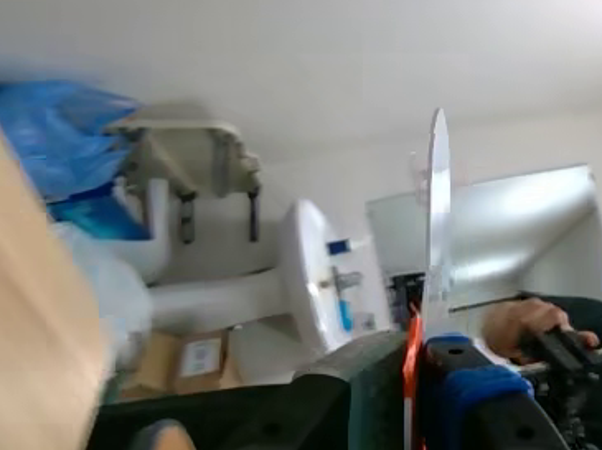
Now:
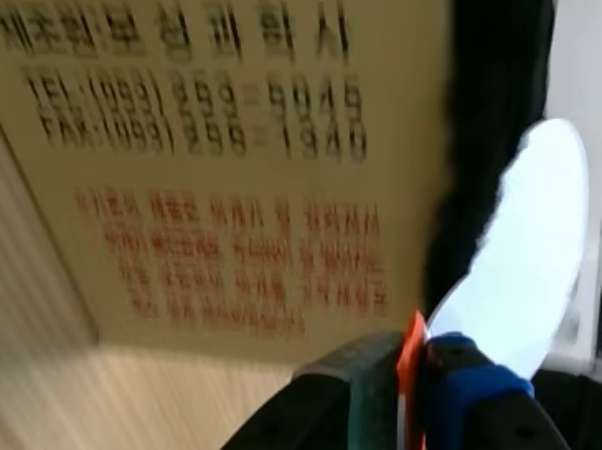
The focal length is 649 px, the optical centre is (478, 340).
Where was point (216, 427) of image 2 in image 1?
out of view
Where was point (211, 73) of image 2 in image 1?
out of view
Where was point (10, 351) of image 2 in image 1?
out of view
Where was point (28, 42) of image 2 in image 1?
out of view
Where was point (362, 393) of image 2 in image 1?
on the gripper
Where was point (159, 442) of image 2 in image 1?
out of view
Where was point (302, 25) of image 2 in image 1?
out of view
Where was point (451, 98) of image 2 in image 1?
out of view
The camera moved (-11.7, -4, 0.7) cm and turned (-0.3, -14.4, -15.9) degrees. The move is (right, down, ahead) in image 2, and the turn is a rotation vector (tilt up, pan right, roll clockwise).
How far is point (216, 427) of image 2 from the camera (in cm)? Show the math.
In image 1: out of view, so can't triangulate
Depth ≈ 23.4 cm
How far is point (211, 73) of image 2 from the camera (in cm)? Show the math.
In image 1: out of view, so can't triangulate
Depth ≈ 11.8 cm
